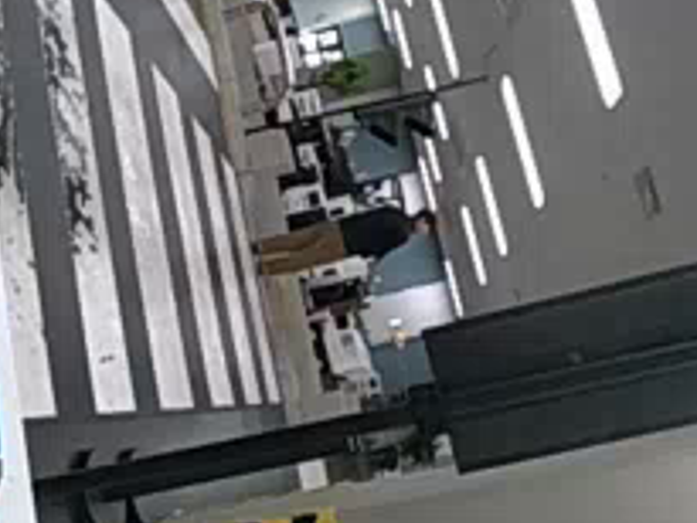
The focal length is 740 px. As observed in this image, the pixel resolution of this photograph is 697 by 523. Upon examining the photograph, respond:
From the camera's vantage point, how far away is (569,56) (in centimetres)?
517.2

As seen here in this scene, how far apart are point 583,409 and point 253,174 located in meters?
5.75

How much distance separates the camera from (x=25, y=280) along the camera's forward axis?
2279 mm

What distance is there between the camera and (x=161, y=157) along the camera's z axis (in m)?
4.34

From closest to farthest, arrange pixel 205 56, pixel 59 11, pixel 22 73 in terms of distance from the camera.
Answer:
pixel 22 73 → pixel 59 11 → pixel 205 56

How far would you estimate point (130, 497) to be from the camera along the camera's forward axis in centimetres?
254.5

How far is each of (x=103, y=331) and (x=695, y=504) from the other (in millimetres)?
2108

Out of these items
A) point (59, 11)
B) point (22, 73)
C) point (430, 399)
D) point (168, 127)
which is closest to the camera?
point (430, 399)

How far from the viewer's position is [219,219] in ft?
18.69

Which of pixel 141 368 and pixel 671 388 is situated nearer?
pixel 671 388

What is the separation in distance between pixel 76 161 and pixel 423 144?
16.231 ft

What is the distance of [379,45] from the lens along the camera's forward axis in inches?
288.35

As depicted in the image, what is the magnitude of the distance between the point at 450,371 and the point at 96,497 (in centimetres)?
135.6

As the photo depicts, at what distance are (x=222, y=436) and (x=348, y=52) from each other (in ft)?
14.34

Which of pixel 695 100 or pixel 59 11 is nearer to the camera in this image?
pixel 59 11

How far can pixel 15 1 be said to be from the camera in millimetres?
2684

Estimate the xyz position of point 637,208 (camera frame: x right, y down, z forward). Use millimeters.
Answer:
(1711, -316, 4672)

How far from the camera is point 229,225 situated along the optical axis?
6.07 meters

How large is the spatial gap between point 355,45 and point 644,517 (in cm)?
589.0

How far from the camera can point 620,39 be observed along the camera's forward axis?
4357 millimetres

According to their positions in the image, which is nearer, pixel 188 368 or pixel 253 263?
pixel 188 368

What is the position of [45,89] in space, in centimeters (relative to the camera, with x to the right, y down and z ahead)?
(-119.8, -68.1, 279.9)

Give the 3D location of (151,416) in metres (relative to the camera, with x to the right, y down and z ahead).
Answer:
(-0.879, 0.686, 3.183)
